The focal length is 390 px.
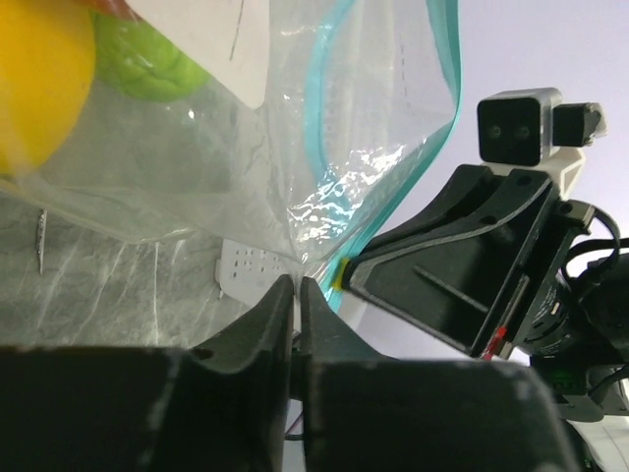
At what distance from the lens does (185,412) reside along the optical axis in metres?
0.035

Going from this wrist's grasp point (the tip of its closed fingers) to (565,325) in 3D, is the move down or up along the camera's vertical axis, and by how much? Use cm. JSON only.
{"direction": "down", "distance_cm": 3.7}

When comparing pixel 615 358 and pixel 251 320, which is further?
pixel 615 358

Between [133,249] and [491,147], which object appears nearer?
[133,249]

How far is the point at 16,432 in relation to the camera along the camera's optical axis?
0.029m

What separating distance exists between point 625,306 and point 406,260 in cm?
14.9

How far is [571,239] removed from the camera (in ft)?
0.641

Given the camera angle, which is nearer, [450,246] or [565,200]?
[450,246]

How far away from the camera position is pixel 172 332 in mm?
272

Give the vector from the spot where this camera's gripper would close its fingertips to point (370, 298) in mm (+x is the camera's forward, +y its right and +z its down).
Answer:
(17, 30, 8)

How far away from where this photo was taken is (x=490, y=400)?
0.031 meters

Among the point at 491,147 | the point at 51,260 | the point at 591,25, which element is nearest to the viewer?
the point at 51,260

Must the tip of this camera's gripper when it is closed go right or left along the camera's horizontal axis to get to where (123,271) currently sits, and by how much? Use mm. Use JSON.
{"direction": "left", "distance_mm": 102}

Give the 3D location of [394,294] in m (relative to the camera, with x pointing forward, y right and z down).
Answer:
(0.171, 0.036, 0.025)

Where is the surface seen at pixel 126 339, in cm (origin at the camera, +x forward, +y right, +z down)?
(22.7, -11.1, 6.0)

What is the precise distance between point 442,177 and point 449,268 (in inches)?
23.75

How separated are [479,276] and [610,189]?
656mm

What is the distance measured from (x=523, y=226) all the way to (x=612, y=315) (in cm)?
9.2

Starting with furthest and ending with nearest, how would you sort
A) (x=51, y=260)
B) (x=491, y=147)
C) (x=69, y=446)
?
(x=491, y=147), (x=51, y=260), (x=69, y=446)

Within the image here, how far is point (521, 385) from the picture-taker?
0.107 feet

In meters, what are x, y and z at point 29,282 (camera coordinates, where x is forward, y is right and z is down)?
(0.165, -0.123, 0.019)

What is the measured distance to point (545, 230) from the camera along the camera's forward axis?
0.653 feet

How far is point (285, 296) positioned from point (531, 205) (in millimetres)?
146

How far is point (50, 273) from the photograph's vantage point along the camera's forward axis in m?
0.174

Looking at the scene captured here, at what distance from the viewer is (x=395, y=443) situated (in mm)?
29

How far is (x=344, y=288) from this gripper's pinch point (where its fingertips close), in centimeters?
2.4

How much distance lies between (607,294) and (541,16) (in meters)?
0.679
